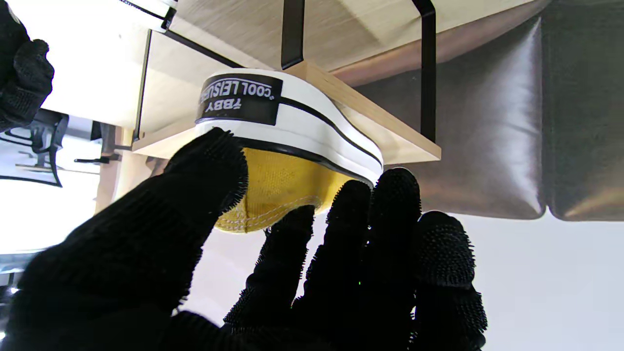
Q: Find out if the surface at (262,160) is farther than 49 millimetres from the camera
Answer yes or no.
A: yes
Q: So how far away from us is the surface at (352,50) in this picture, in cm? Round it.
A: ~36 centimetres
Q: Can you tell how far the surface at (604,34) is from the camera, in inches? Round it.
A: ~9 inches
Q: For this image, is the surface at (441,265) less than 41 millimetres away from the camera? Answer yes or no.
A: no
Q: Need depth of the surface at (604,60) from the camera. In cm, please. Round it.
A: ~22 centimetres
